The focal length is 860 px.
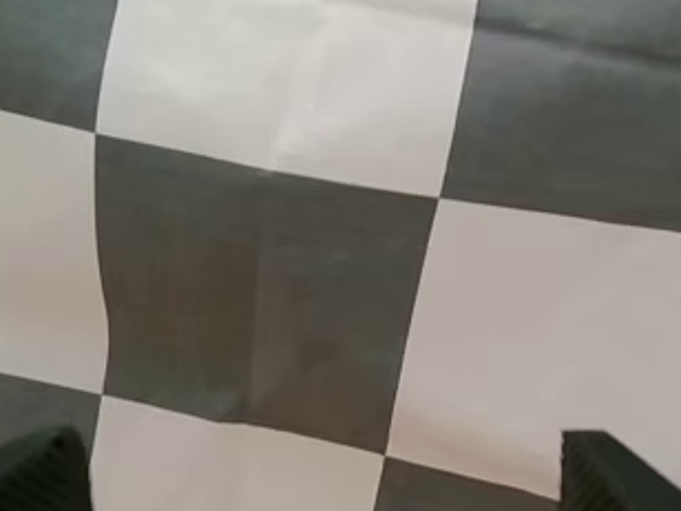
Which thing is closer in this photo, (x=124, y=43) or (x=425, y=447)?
(x=124, y=43)

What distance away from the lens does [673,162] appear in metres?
0.392

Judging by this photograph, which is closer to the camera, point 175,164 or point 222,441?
point 175,164

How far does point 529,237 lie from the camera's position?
1.318 feet

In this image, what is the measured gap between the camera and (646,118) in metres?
0.384

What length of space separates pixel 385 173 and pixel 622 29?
126mm

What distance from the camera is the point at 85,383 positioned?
18.69 inches

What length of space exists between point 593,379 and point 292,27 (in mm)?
226

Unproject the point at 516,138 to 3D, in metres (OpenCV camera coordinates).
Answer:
(0.081, -0.054, 0.386)

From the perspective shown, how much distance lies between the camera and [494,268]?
0.407 m

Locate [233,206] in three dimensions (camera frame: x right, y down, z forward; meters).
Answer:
(-0.049, -0.023, 0.403)

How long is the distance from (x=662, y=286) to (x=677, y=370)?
4.6 centimetres

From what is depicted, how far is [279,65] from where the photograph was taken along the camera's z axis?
1.269 feet

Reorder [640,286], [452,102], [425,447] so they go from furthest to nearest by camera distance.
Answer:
[425,447] → [640,286] → [452,102]

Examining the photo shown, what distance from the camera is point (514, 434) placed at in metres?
0.441

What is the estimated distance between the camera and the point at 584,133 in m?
0.386

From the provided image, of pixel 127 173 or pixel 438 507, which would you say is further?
pixel 438 507

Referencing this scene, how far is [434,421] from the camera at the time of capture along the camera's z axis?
445 millimetres

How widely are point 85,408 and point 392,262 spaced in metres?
0.192

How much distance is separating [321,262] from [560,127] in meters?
0.128

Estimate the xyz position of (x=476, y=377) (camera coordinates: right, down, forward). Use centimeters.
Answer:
(6.9, 6.1, 43.0)

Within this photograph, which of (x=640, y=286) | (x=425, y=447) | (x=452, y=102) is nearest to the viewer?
(x=452, y=102)

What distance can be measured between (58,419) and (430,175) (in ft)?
0.803
